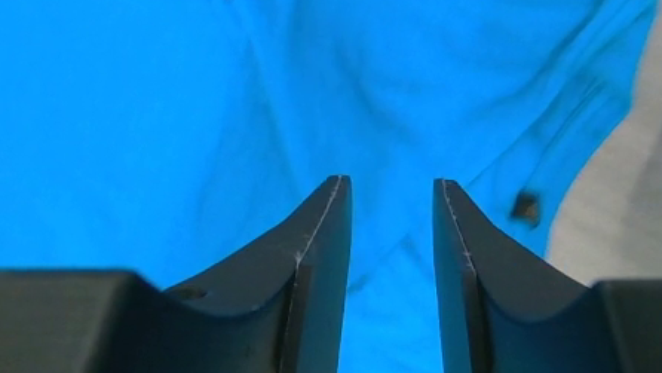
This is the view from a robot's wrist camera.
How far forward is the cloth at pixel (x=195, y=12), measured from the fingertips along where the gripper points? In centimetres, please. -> 17 cm.
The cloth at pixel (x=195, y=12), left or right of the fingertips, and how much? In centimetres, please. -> 11 cm to the left.
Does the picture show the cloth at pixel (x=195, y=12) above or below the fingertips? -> Above.
